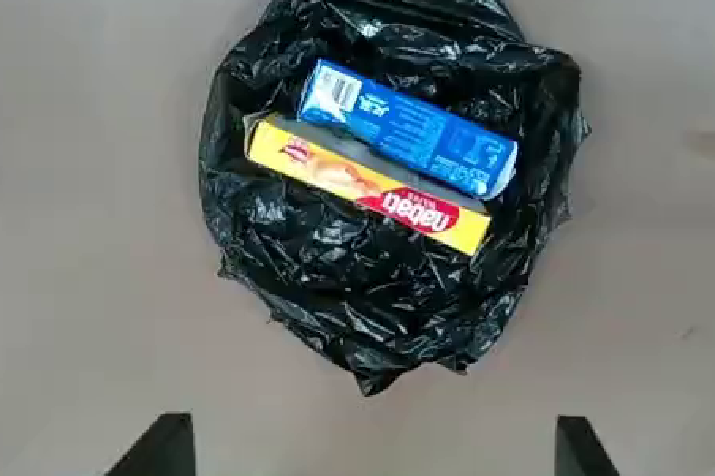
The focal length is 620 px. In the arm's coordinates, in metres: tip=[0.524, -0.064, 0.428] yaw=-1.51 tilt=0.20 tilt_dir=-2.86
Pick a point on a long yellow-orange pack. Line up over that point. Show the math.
Long yellow-orange pack: at (369, 188)
Where the gripper would land: (387, 145)
Error right in the image ≈ -0.014 m
Error up in the image ≈ -0.028 m
Image right, in the arm's axes = (cos(yaw), sin(yaw)) = (cos(-1.51), sin(-1.51)) = (0.061, -0.998)
Image up, in the arm's axes = (-sin(yaw), cos(yaw)) = (0.998, 0.061)
Move = error right * image right + error up * image up = -0.014 * (0.061, -0.998) + (-0.028) * (0.998, 0.061) = (-0.029, 0.012) m
Target = tip + move = (0.524, -0.064) + (-0.029, 0.012) = (0.495, -0.052) m
Length of the move = sqrt((-0.029)^2 + 0.012^2) = 0.031 m
Lined up already (within 0.02 m)? 0.031 >= 0.02, so no
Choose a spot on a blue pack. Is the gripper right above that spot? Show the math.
Blue pack: at (405, 128)
Where the gripper would land: (387, 145)
Error right in the image ≈ 0.015 m
Error up in the image ≈ 0.013 m
Image right, in the arm's axes = (cos(yaw), sin(yaw)) = (cos(-1.51), sin(-1.51)) = (0.061, -0.998)
Image up, in the arm's axes = (-sin(yaw), cos(yaw)) = (0.998, 0.061)
Move = error right * image right + error up * image up = 0.015 * (0.061, -0.998) + 0.013 * (0.998, 0.061) = (0.014, -0.014) m
Target = tip + move = (0.524, -0.064) + (0.014, -0.014) = (0.538, -0.078) m
Length of the move = sqrt(0.014^2 + (-0.014)^2) = 0.01980 m
Lined up (within 0.02 m)? 0.01980 < 0.02, so yes
